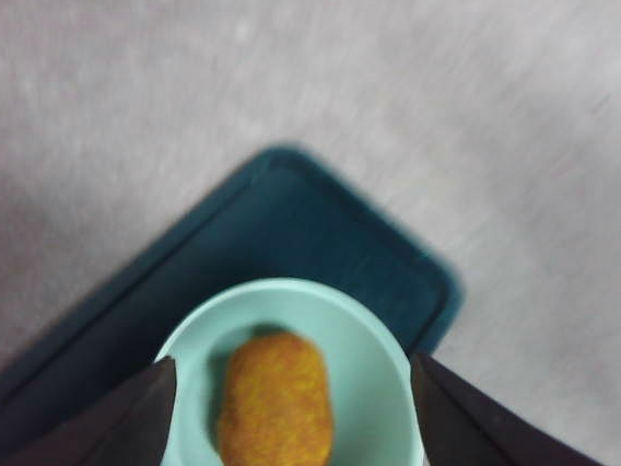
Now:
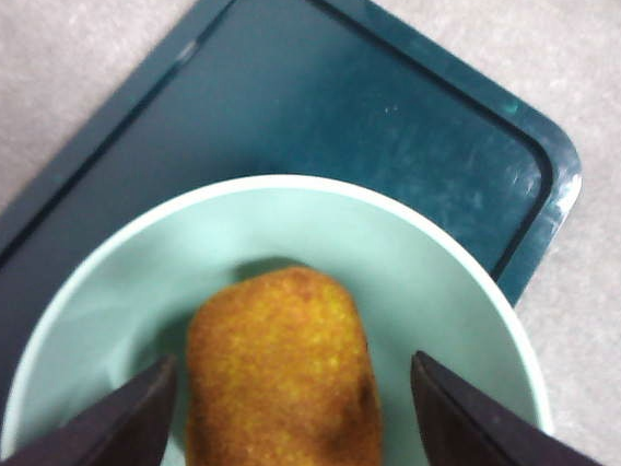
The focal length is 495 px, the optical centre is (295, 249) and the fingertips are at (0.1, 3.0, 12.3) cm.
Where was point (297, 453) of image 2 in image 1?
[288, 431]
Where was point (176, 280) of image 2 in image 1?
[220, 332]
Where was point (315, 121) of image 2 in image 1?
[306, 248]
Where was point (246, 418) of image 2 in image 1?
[261, 409]
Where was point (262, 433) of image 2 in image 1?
[270, 418]
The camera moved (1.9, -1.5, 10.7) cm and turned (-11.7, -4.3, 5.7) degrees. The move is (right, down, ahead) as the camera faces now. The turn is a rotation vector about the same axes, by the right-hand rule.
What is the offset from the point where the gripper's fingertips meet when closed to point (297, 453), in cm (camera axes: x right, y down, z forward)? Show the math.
In image 1: (288, 431)
Lens distortion: small
Without the rotation = (288, 431) rotated by (11.7, 4.3, -5.7) degrees = (337, 321)
Shift in y = 321 - 453 = -132 px
Pixels from centre = 321 - 249 = 72 px
Depth = (focal length * move down - pixels from centre * move ahead) / shift = (495 * (-1.5) - 72 * 10.7) / (-132) = (-742.5 - 770.4) / (-132) = -1512.9 / (-132) = 11.5 cm
Right of the camera = (x - centre x) * depth / focal length = (297 - 295) * 11.5 / 495 = 0.0 cm
Down from the camera = (y - centre y) * depth / focal length = (453 - 249) * 11.5 / 495 = 4.7 cm
From the fingertips = (right, down, depth) - fingertips = (0.0, 4.7, 11.5) - (0.1, 3.0, 12.3) = (-0.1, 1.7, -0.8) cm
If I closed now, would that point be between the fingertips? maybe
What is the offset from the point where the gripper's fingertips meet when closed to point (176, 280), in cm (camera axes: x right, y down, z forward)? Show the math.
In image 1: (220, 332)
Lens distortion: small
Without the rotation = (220, 332) rotated by (11.7, 4.3, -5.7) degrees = (262, 235)
Shift in x = 262 - 176 = 86 px
Pixels from centre = 262 - 295 = -33 px
Depth = (focal length * move right - pixels from centre * move ahead) / shift = (495 * 1.9 - (-33) * 10.7) / 86 = (940.5 - (-353.1)) / 86 = 1293.6 / 86 = 15.0 cm
Right of the camera = (x - centre x) * depth / focal length = (176 - 295) * 15.0 / 495 = -3.6 cm
Down from the camera = (y - centre y) * depth / focal length = (280 - 249) * 15.0 / 495 = 0.9 cm
From the fingertips = (right, down, depth) - fingertips = (-3.6, 0.9, 15.0) - (0.1, 3.0, 12.3) = (-3.7, -2.1, 2.7) cm
If I closed now, would that point be between the fingertips? no
